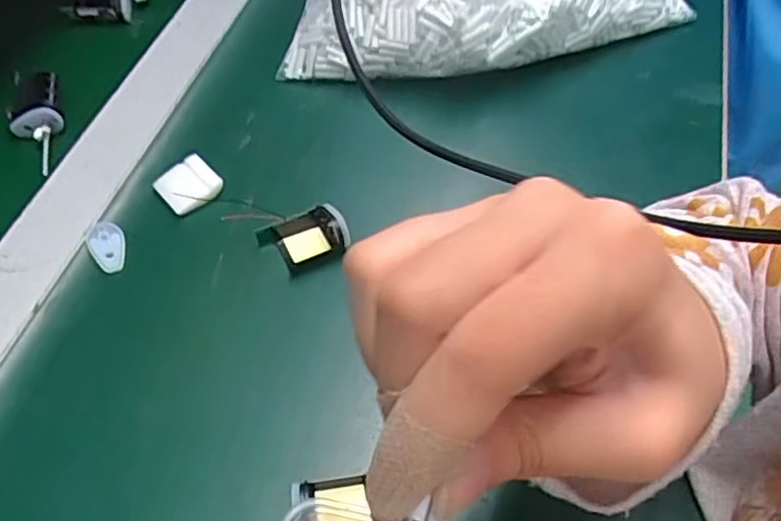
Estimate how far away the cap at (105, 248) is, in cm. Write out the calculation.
Opposite edges: (108, 221), (108, 275)
Actual size ~ 3.4 cm
Size in pixels = 275 - 221 = 54 px
Focal length ~ 630 px
Distance from the camera = focal length * actual size / size in pixels = 630 * 3.4 / 54 = 39.7 cm
